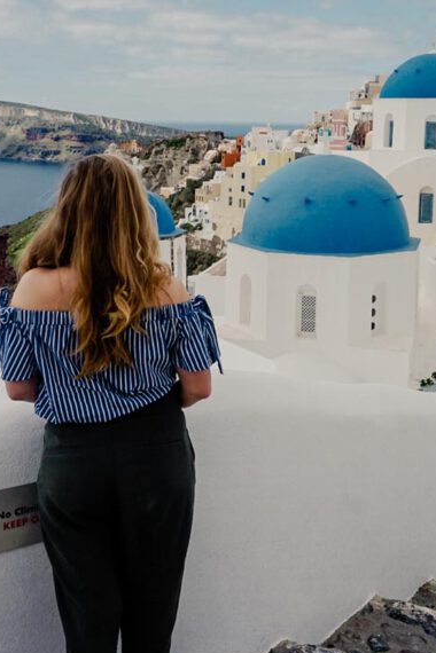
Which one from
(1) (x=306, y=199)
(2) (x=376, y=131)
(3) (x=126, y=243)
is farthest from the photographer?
(2) (x=376, y=131)

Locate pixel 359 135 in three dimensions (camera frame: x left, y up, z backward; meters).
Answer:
(-9.78, 13.22, -51.51)

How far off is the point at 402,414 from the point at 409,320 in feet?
35.8

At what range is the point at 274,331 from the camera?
13467 millimetres

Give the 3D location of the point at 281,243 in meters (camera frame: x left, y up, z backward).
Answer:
(-1.10, 1.45, -13.18)

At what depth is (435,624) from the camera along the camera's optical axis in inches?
121

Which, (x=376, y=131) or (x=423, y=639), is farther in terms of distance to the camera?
(x=376, y=131)

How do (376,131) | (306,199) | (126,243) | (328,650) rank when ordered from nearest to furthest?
1. (126,243)
2. (328,650)
3. (306,199)
4. (376,131)

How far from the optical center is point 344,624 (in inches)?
122

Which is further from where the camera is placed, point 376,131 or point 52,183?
point 376,131

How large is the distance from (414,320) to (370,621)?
1181cm

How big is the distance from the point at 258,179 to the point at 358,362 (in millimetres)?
31364

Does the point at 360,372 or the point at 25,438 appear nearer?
the point at 25,438

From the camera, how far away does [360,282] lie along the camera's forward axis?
12964mm

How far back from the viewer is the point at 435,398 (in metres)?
3.56

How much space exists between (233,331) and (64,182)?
39.5 feet

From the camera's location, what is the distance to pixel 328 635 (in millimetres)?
3037

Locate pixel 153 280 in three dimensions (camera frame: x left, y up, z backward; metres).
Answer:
(0.16, 0.12, -1.97)

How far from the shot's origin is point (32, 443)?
221 cm

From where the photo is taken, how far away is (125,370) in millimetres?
1971

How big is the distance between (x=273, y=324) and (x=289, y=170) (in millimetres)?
2847

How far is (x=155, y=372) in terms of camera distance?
79.0 inches

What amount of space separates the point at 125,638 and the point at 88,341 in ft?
2.80
